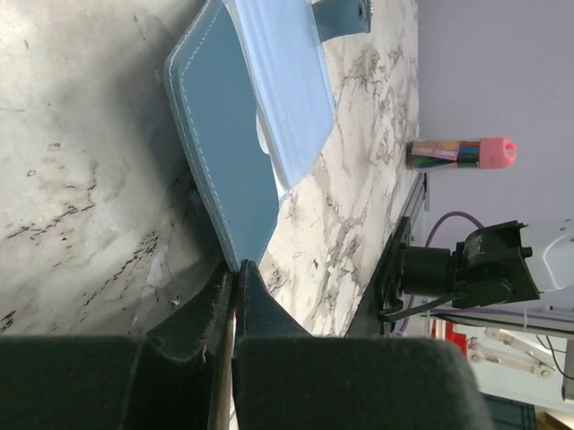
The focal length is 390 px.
the spot at pixel (49, 110) depth estimate: 8.7cm
real distance the spot at pixel (334, 40) to the spot at pixel (48, 141): 22.8cm
the spot at pixel (342, 313) depth value: 31.5cm
